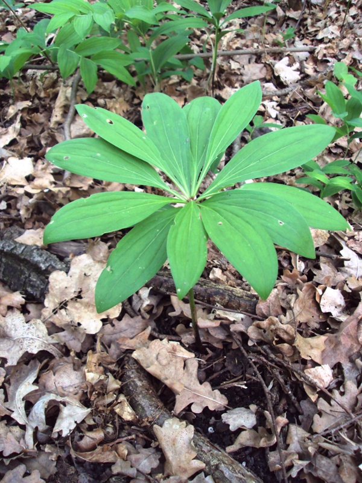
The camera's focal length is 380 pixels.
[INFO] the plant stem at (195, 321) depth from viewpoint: 0.361m.
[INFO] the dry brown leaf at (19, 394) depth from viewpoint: 0.369m.
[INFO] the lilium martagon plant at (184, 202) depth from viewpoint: 0.329m.
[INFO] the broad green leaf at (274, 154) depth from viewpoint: 0.320m.
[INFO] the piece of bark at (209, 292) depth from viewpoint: 0.424m.
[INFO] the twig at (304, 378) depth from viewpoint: 0.366m.
